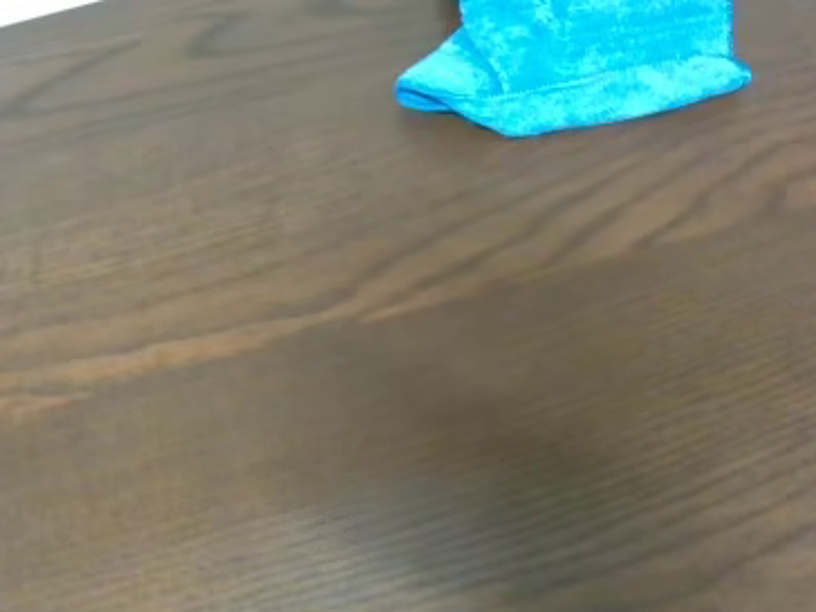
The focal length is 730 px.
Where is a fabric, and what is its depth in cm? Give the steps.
Pixel: (548, 66)
Endpoints: (411, 68), (745, 68)
Apparent size = 745 − 411 = 334 px
Actual size ≈ 18.5 cm
Distance from the camera = focal length × actual size / apparent size = 730 × 18.5 / 334 = 40.4 cm
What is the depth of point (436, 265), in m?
0.376
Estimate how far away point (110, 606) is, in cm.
30.7
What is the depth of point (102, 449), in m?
0.345
